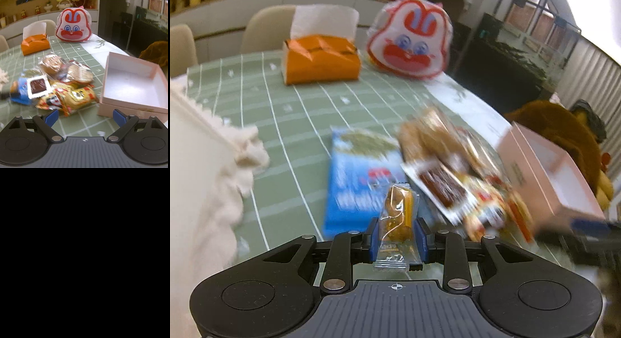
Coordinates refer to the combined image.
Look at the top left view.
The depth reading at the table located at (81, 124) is 195 millimeters.
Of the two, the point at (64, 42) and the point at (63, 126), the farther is the point at (64, 42).
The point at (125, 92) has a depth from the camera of 256 millimeters.
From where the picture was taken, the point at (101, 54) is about 411 millimeters away.
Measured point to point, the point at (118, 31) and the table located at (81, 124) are 2463 millimeters apart.
